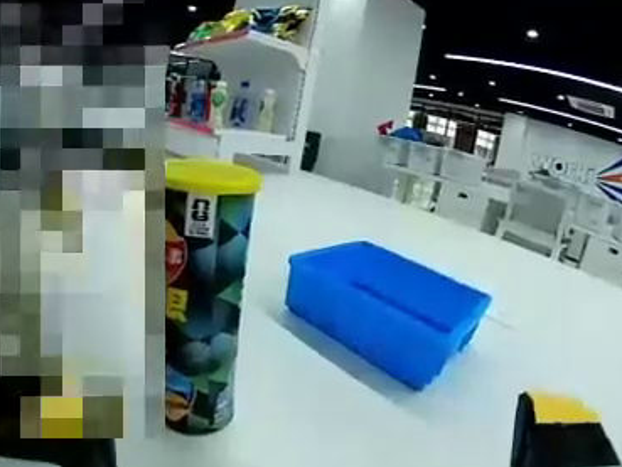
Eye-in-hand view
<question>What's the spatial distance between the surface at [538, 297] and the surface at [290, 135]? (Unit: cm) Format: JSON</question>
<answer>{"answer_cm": 110.5}</answer>
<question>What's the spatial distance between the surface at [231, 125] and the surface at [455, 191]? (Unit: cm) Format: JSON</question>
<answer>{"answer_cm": 171.9}</answer>
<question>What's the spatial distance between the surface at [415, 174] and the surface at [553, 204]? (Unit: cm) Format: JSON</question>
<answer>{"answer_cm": 116.5}</answer>
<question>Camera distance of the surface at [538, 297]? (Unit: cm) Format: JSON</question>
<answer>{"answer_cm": 63.5}</answer>
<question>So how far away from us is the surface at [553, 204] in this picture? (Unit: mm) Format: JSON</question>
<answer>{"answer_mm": 1915}</answer>
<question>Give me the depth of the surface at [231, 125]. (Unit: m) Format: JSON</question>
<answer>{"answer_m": 1.548}</answer>
